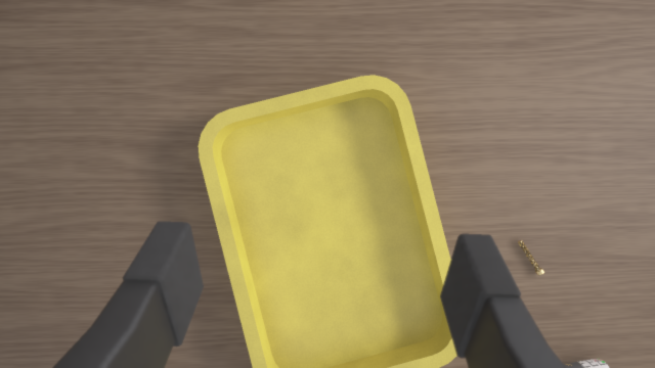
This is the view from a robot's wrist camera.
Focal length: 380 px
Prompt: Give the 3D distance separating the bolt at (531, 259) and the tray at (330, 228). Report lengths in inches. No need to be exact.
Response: 5 inches

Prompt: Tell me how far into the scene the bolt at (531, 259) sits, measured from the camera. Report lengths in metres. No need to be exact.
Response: 0.23 metres

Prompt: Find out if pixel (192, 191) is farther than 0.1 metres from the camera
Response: yes

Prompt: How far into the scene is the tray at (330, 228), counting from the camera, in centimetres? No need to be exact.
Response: 23 centimetres

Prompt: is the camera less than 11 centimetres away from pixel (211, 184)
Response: no

